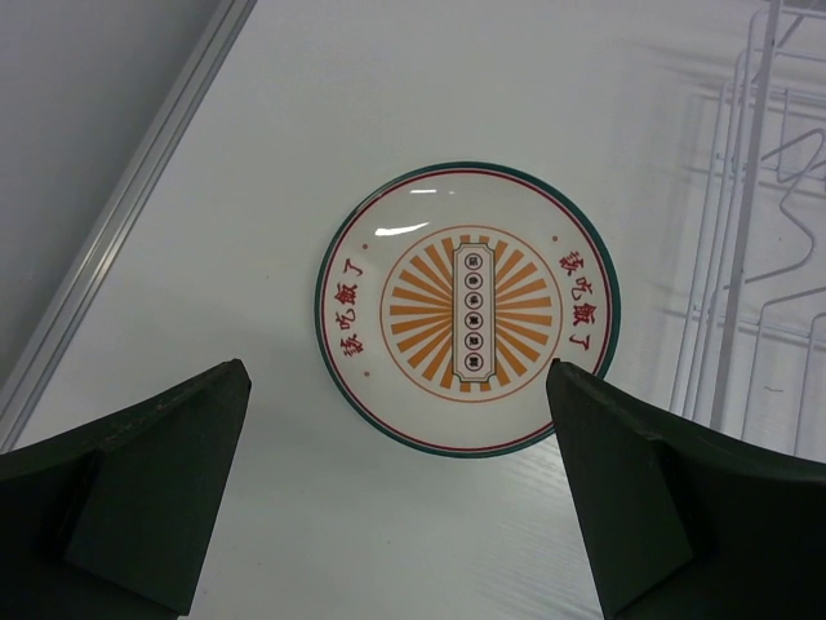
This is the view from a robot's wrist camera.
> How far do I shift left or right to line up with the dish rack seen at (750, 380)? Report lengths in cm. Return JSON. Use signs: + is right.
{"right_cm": 22.6}
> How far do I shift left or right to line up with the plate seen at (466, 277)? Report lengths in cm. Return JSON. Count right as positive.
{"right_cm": 4.2}
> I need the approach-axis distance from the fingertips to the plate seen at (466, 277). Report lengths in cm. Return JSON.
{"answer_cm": 16.4}
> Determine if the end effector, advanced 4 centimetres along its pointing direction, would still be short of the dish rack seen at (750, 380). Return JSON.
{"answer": true}
